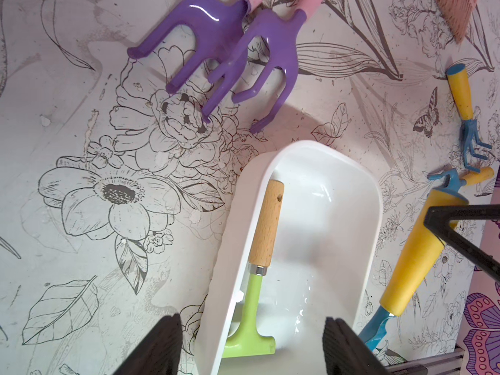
### In image pixels, stepping by dx = x of the blue rake near [415, 253] minus x of the wooden handle near [266, 227] moves you which way, right or left?
right

### If columns are counted from the image's right edge, is the wooden handle near [266, 227]'s column number minus the blue rake near [415, 253]'s negative or positive?
positive

